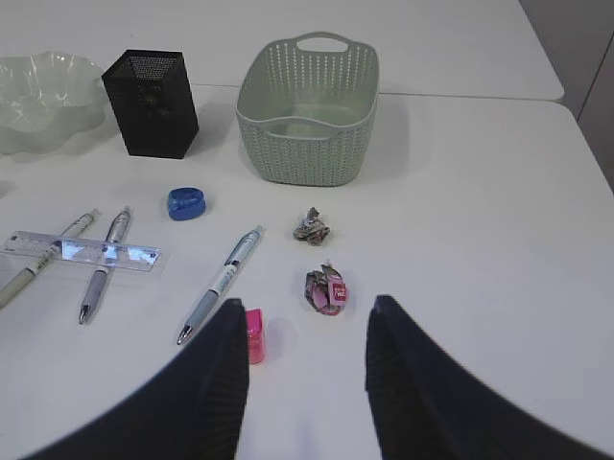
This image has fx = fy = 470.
to point at the pink pencil sharpener how must the gripper move in left right and up down
No need to be exact.
left by 4 cm and down by 16 cm
How far does the arm still need to advance before the fingertips are even with the pen seen at (247, 241)? No need to be exact.
32 cm
How far forward of the tool tip is the pink pencil sharpener, along the tool axis? No need to be exact.
21 cm
